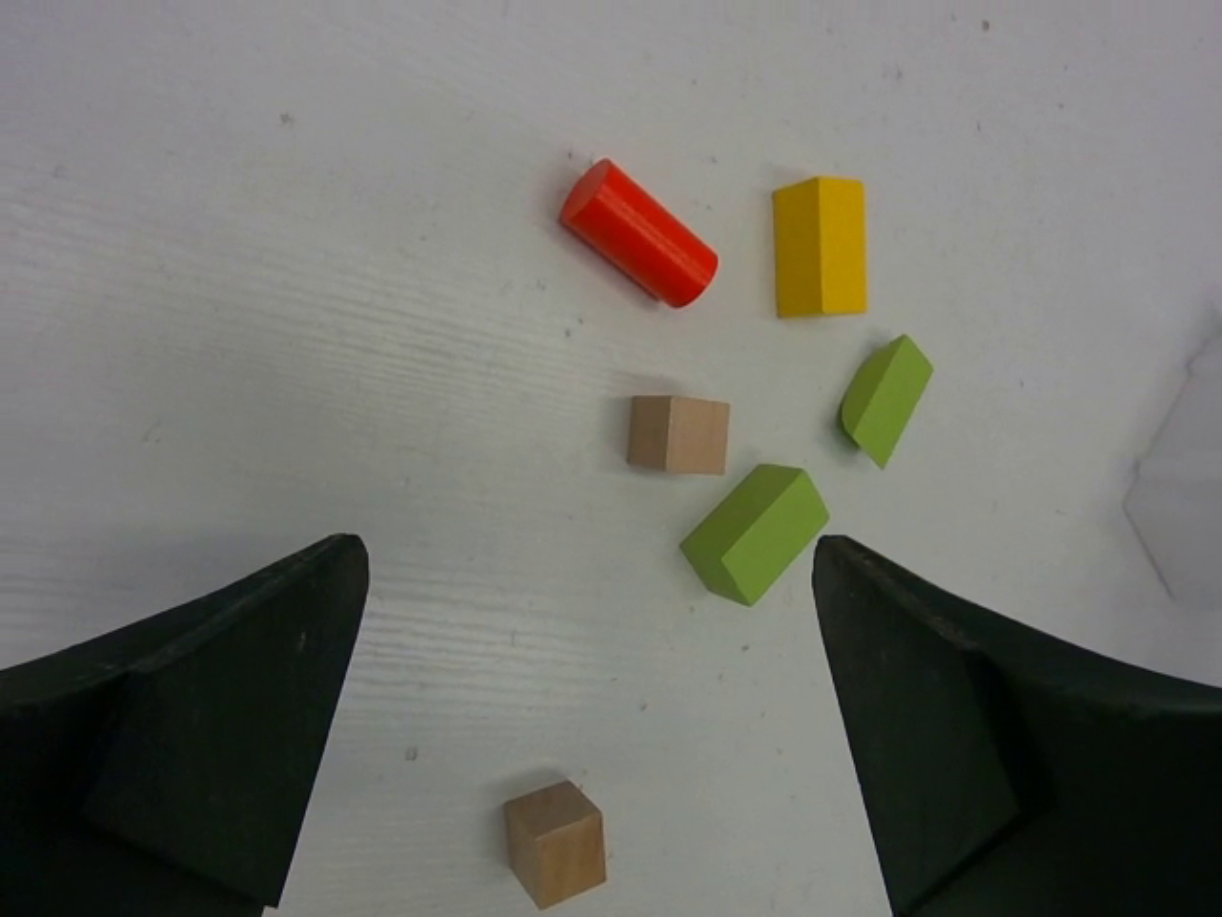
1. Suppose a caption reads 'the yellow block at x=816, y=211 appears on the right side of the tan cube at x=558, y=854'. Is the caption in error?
No.
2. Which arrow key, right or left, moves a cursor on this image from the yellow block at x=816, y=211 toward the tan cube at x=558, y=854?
Left.
